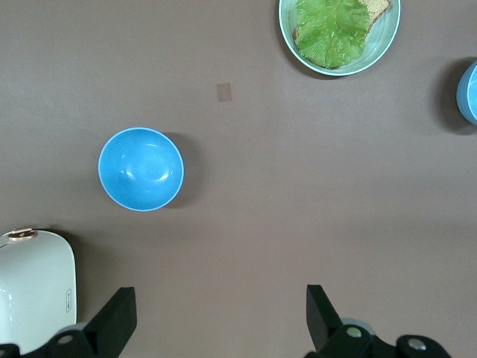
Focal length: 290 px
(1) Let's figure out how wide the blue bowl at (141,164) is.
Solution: Approximately 13.4 centimeters
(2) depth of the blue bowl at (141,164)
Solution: Approximately 50.3 centimeters
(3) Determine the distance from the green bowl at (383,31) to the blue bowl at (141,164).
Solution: Approximately 47.1 centimeters
